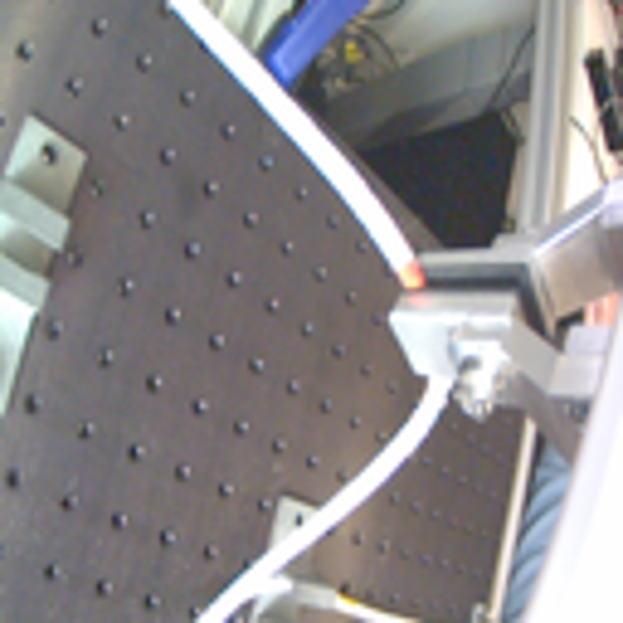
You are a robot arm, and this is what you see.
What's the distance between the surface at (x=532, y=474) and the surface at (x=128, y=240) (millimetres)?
about 407 mm

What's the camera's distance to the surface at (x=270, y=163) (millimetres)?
about 261 mm

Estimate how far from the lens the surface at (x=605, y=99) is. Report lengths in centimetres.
about 54.9 cm

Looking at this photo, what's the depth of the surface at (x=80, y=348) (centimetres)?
about 20.3 cm

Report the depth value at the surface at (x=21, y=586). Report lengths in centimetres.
about 18.3 cm

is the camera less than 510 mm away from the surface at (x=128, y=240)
yes

